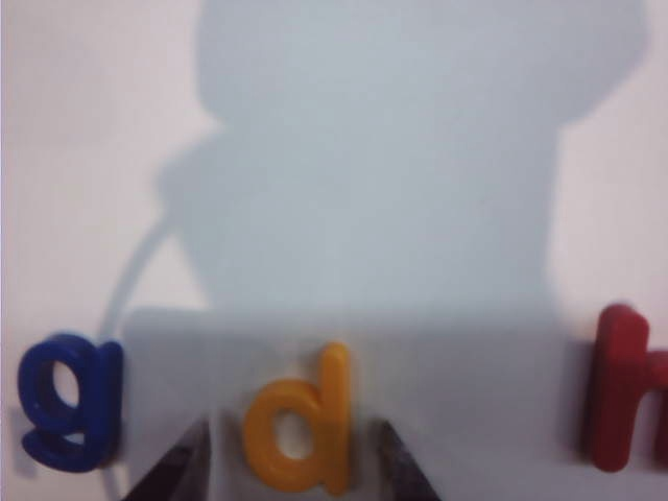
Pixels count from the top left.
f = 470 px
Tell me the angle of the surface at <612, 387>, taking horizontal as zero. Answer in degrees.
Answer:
0
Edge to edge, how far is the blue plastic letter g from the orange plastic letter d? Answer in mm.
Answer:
28
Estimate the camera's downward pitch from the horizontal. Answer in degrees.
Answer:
75
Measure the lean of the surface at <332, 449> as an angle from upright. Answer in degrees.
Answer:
89
